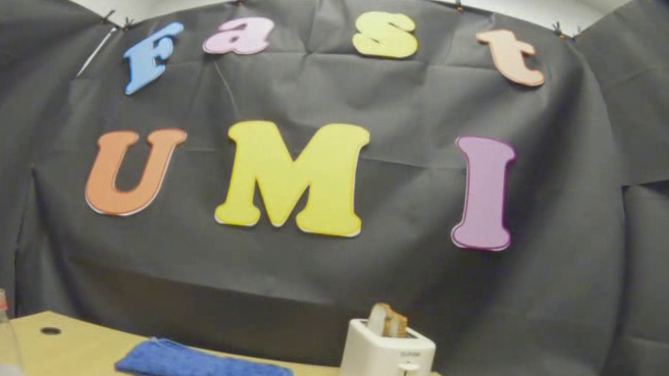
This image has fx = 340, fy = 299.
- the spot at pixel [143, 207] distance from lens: 77.4 cm
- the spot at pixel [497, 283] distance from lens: 65.2 cm
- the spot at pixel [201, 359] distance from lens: 54.6 cm
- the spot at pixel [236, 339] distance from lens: 67.3 cm
